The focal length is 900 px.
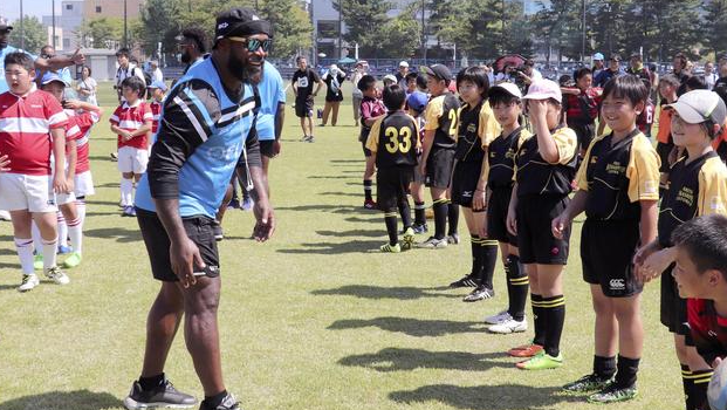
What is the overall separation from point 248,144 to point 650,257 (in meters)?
2.53

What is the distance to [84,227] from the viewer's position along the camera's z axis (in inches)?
478

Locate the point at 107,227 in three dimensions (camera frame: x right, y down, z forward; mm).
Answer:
(-3466, 309, 12179)

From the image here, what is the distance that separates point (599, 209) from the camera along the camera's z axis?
5493 millimetres

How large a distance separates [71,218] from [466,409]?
5.55 meters

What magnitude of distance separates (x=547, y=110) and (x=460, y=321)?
2363 millimetres

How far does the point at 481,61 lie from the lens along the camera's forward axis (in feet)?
233

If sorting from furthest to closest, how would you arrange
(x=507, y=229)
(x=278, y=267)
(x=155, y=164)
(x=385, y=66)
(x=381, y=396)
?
1. (x=385, y=66)
2. (x=278, y=267)
3. (x=507, y=229)
4. (x=381, y=396)
5. (x=155, y=164)

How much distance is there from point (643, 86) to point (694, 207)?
3.73ft

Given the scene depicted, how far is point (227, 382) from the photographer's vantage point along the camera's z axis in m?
6.03

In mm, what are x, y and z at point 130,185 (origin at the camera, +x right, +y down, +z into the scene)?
(-3423, -284, 13235)

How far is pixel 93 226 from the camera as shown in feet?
40.3

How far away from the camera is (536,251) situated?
6232mm

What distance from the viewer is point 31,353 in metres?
6.65

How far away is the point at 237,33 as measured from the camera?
4767mm

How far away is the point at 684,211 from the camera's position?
4.75 m

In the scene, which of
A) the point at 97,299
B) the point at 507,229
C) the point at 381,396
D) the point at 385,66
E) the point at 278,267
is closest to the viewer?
the point at 381,396

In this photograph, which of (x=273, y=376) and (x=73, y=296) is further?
(x=73, y=296)

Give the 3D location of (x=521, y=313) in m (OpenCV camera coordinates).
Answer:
(1.29, 0.88, 7.34)

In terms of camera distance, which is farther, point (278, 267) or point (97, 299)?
point (278, 267)

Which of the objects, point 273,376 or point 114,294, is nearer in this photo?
point 273,376

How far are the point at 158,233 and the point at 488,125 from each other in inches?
160

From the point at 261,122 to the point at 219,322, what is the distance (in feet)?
9.48
